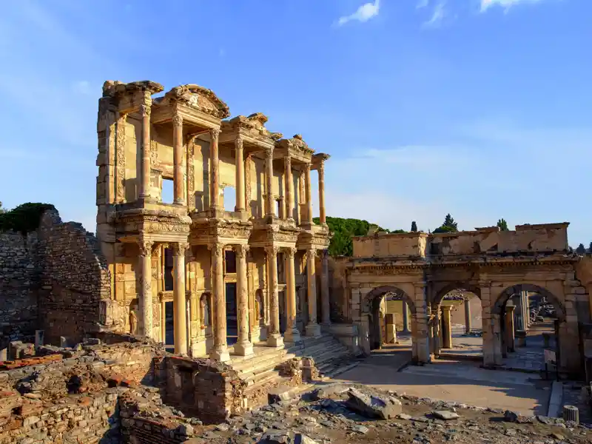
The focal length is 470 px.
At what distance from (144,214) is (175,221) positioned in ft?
4.98

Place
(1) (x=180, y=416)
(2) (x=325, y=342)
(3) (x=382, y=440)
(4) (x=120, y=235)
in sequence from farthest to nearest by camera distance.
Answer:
(2) (x=325, y=342) > (4) (x=120, y=235) > (1) (x=180, y=416) > (3) (x=382, y=440)

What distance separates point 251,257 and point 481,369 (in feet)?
42.9

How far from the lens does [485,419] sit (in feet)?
33.1

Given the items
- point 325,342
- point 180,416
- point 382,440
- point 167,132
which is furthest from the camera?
point 325,342

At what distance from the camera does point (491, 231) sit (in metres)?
23.9

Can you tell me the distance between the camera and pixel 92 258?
17578 millimetres

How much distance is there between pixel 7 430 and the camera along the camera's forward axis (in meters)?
9.32

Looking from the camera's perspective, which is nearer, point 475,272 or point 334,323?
point 475,272

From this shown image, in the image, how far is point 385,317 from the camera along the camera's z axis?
103 feet

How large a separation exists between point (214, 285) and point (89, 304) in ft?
16.8

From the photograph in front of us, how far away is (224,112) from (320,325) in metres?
13.5

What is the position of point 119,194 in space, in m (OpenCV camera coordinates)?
(-7.08, -1.08, 18.67)

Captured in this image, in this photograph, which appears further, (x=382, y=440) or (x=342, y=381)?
(x=342, y=381)

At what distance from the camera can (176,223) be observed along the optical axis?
18.6 metres

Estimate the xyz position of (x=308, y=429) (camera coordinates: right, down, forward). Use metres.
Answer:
(0.24, 4.14, 9.28)

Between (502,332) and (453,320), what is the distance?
17158 mm

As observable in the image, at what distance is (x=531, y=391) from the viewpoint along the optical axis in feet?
61.5

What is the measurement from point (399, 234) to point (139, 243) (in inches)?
554

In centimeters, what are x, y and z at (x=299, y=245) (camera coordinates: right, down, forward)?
(20, 141, 2809)

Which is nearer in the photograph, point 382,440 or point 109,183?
point 382,440

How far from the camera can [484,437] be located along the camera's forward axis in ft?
29.0

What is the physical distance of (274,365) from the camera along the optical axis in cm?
2092
